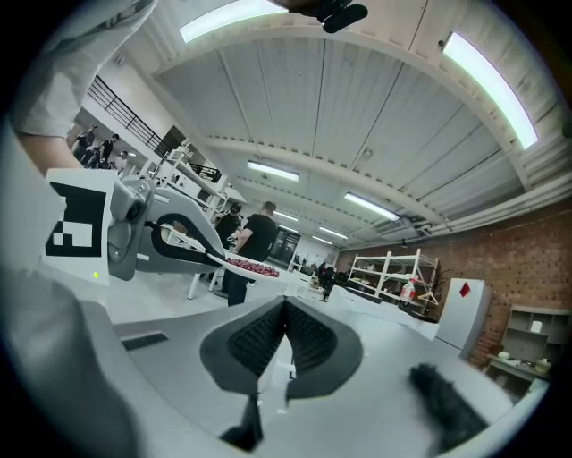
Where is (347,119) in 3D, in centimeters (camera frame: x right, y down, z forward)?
(74.9, -138.5, 133.8)

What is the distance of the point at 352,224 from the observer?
4328 millimetres

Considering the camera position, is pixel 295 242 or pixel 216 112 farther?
pixel 295 242

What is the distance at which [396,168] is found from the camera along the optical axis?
5.474ft

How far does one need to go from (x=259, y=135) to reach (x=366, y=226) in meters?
3.859

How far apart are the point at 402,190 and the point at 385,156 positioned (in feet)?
2.931

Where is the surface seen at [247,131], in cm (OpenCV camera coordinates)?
(-75.0, -182.7, 212.5)

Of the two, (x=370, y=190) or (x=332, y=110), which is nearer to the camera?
(x=332, y=110)

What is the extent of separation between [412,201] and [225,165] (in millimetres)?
4614

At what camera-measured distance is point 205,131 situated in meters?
2.387

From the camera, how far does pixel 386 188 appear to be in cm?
210.2

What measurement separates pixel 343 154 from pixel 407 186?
1296mm

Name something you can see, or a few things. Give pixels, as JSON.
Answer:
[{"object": "plate", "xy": [255, 267]}]

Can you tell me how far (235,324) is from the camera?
0.250 feet

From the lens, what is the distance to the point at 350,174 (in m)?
2.191

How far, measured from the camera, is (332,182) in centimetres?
278.9

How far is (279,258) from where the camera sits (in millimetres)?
5310

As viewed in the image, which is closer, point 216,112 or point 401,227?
point 216,112
